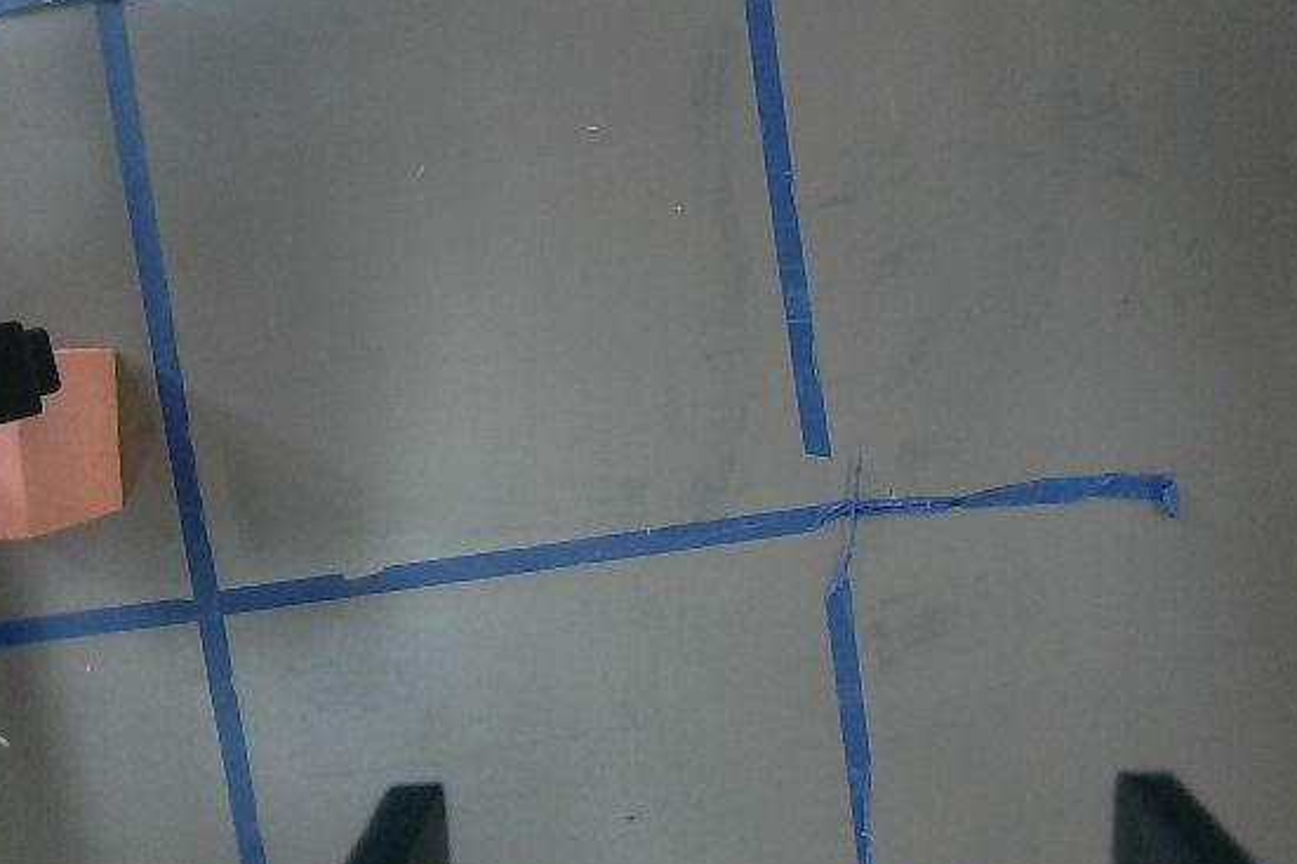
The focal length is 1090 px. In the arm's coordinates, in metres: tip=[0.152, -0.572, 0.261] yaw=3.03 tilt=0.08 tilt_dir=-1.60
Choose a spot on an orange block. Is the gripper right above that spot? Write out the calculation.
Orange block: at (36, 476)
Spot straight below the gripper: (734, 544)
Gap right in the picture ≈ -0.237 m
Gap up in the picture ≈ 0.036 m
Picture right, in the arm's axes = (cos(yaw), sin(yaw)) = (cos(3.03), sin(3.03)) = (-0.994, 0.111)
Picture up, in the arm's axes = (-sin(yaw), cos(yaw)) = (-0.111, -0.994)
Move = gap right × picture right + gap up × picture up = -0.237 × (-0.994, 0.111) + 0.036 × (-0.111, -0.994) = (0.232, -0.062) m
Goal = tip + move = (0.152, -0.572) + (0.232, -0.062) = (0.384, -0.634) m
Distance to move = √(0.232² + (-0.062)²) = 0.240 m
Lined up (within 0.02 m)? 0.240 ≥ 0.02, so no
